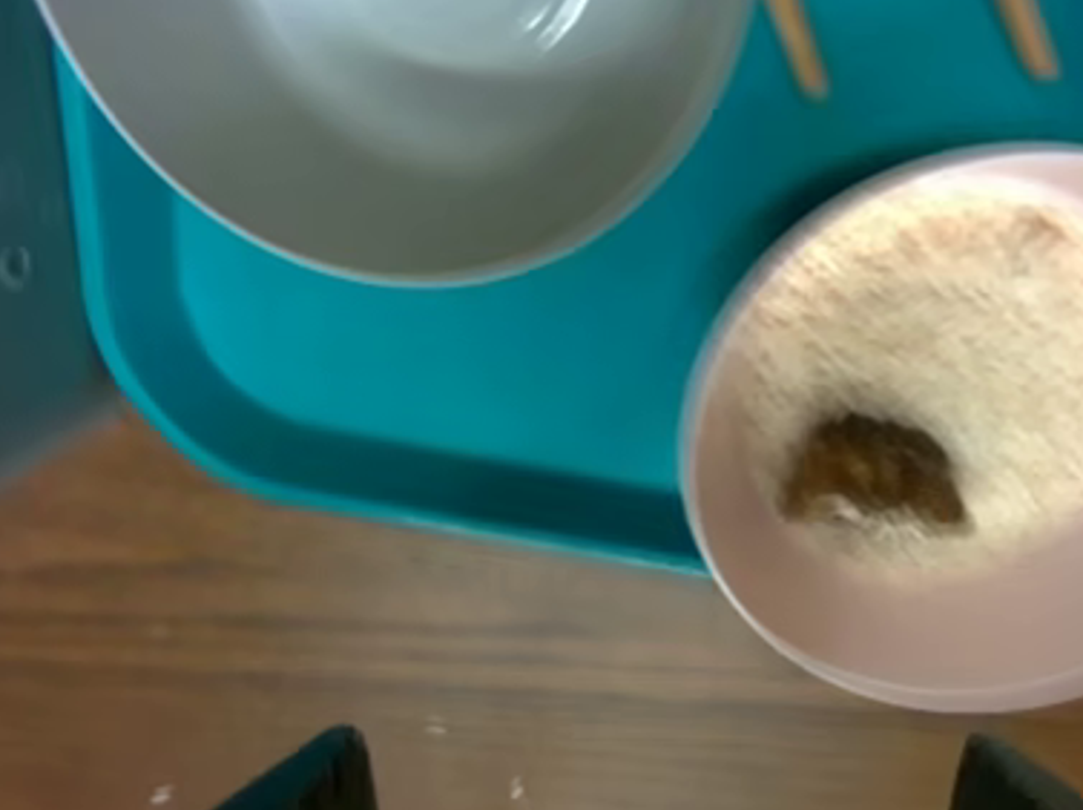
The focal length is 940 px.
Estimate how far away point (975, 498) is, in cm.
21.4
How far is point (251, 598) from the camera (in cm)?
26.6
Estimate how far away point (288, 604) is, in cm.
26.5
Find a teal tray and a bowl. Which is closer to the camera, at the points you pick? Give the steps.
Teal tray: pixel (466, 412), depth ≈ 23.1 cm
Bowl: pixel (415, 96), depth ≈ 19.1 cm
Comparison: 19.1 < 23.1
Closer: bowl
